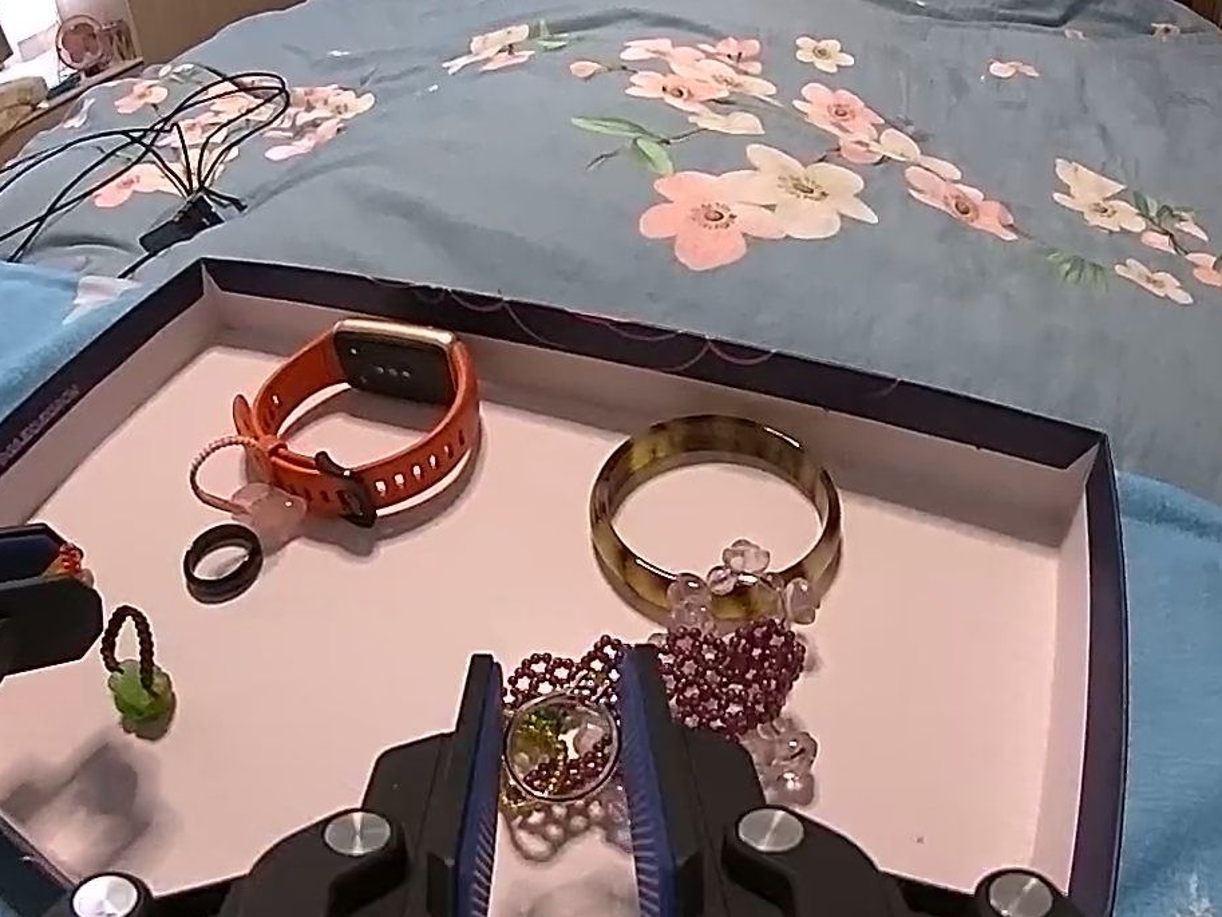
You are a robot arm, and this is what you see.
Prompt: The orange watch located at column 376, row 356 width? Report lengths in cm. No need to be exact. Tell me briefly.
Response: The orange watch located at column 376, row 356: about 6 centimeters.

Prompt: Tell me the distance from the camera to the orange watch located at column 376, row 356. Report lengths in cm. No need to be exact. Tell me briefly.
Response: 24 centimeters.

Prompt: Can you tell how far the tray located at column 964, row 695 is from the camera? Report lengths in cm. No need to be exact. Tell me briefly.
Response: 16 centimeters, roughly.

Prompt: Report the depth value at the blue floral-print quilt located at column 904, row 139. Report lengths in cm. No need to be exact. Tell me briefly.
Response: Estimated at 59 centimeters.

